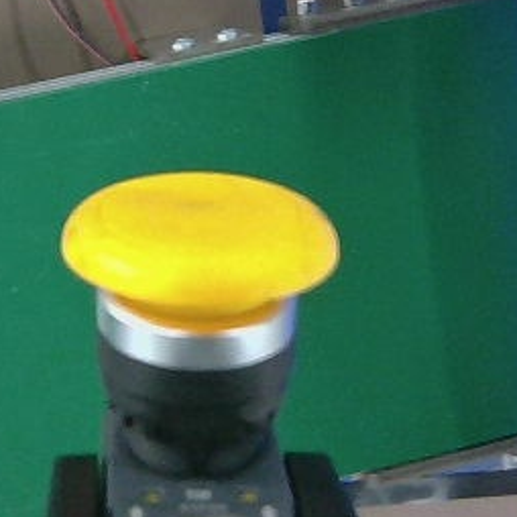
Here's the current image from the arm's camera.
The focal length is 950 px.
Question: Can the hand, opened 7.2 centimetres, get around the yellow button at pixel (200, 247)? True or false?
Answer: true

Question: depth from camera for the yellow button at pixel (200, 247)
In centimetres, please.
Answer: About 13.8 centimetres from the camera.

